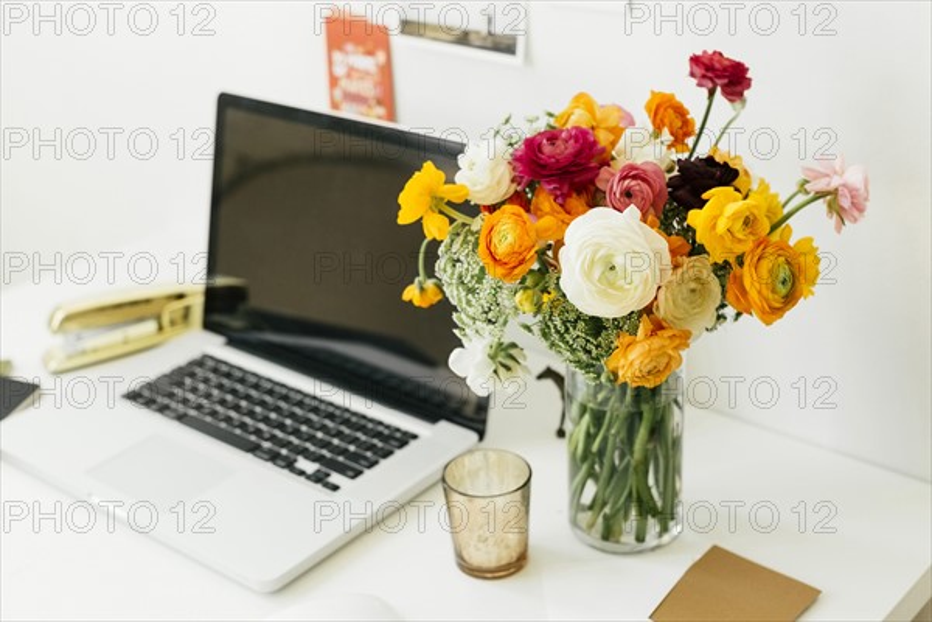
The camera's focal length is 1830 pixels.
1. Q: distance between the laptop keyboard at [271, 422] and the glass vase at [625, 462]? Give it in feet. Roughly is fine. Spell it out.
one foot
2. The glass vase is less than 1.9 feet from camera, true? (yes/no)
no
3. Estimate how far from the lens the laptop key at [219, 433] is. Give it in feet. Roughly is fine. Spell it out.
five feet
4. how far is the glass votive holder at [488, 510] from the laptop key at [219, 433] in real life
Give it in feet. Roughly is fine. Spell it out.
one foot
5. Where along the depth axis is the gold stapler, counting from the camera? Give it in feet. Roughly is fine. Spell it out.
five feet
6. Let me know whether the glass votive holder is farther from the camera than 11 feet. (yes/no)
no
